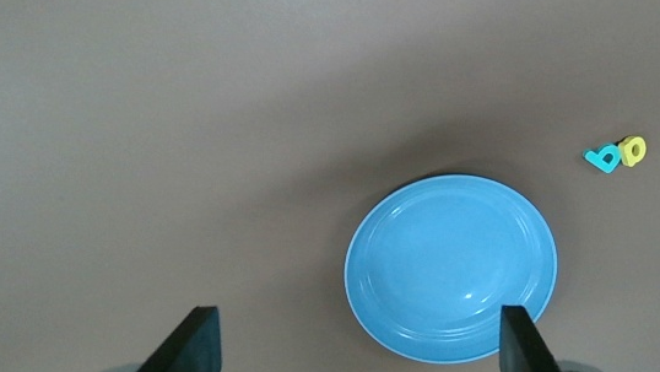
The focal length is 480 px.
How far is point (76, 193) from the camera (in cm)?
42.8
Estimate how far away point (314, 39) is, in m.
0.401
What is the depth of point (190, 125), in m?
0.416
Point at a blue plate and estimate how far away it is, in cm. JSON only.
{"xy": [454, 247], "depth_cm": 45.3}
